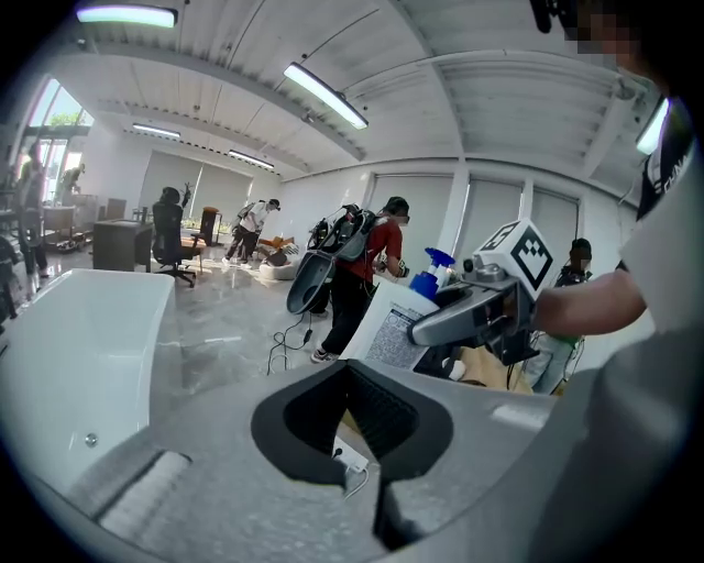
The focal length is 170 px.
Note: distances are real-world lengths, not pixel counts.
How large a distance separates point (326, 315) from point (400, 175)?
2.813 metres

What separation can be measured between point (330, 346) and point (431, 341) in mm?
1288

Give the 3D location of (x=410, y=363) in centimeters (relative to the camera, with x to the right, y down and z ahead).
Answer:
(6.9, 9.5, 16.9)

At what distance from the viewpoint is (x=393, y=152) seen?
8.289 ft

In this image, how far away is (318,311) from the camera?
84.34 inches

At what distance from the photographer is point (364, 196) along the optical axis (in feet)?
10.172

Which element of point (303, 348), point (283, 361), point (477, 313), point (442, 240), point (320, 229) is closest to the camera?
point (477, 313)

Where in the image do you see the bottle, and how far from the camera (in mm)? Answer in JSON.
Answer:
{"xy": [394, 329], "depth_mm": 162}

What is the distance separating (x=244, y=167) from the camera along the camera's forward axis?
14.331 feet

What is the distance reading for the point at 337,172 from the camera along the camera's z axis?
3.608m

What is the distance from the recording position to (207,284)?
6.475 feet

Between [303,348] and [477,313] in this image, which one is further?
[303,348]

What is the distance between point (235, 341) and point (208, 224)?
187.61 inches

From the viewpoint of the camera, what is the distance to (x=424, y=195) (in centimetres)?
249.7

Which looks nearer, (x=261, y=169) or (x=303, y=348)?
(x=303, y=348)

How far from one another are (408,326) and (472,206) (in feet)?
9.096

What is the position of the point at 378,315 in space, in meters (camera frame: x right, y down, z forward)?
(0.030, 0.037, 0.167)

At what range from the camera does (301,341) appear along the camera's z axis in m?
1.553
